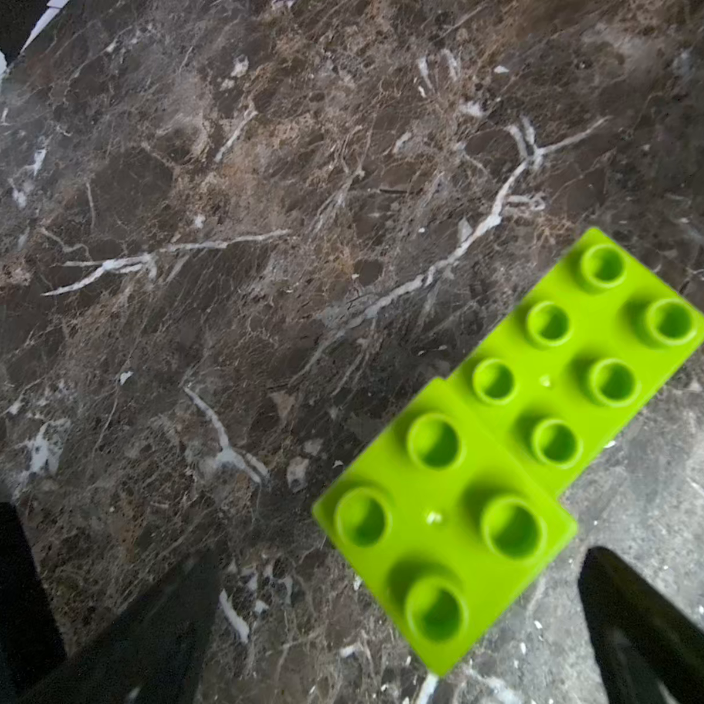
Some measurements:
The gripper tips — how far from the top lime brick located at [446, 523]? I'd put it at 4.2 cm.
